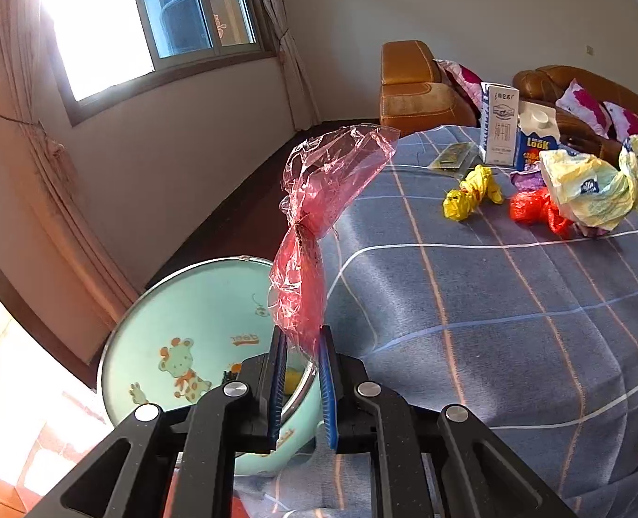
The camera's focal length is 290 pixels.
Depth of pixel (x=473, y=252) from the viewer?

24.0 centimeters

How far away from the viewer does the yellow wrapper located at (x=471, y=193) sit?

28.1 centimeters

Which object has the greater depth, the red crumpled bag located at (x=534, y=207) or pixel (x=220, y=451)?

the red crumpled bag located at (x=534, y=207)

depth from camera for the mint-green basin located at (x=189, y=312)

31.7 centimeters

What is the distance between the camera and pixel (x=268, y=198)?

176.8 centimeters

